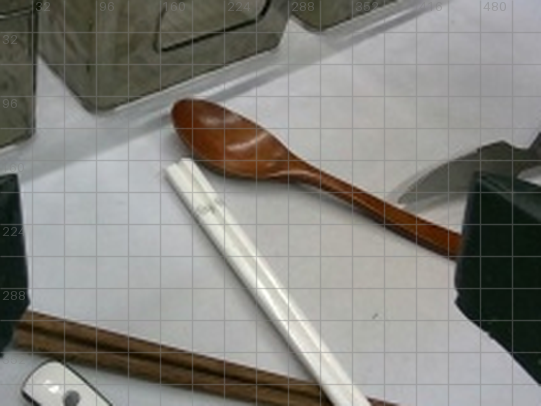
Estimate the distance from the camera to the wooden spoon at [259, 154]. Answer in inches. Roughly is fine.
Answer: 11 in
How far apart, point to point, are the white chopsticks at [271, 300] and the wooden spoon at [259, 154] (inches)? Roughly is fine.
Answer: 3 in
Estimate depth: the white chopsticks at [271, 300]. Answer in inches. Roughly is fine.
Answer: 10 in
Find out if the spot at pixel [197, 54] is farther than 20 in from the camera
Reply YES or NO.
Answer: NO
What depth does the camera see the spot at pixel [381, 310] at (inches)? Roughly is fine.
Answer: 10 in
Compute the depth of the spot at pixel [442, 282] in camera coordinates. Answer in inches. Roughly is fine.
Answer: 11 in
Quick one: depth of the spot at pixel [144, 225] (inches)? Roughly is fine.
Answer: 10 in
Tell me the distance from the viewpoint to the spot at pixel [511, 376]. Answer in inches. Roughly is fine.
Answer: 10 in
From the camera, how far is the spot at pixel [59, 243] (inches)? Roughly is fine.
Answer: 9 in
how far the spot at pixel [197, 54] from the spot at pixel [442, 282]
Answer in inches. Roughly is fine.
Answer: 7 in
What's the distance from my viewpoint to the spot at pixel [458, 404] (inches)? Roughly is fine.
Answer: 10 in
